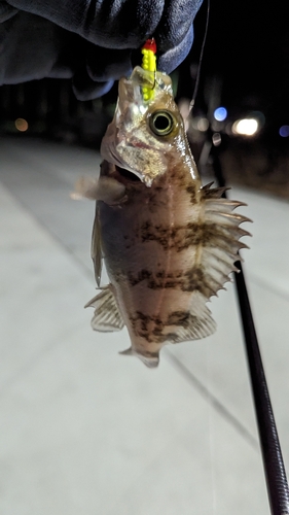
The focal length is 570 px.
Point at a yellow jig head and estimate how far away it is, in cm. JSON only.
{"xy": [149, 65], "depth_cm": 20.3}
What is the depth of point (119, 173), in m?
0.211
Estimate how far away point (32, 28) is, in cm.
25.5
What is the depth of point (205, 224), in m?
0.228
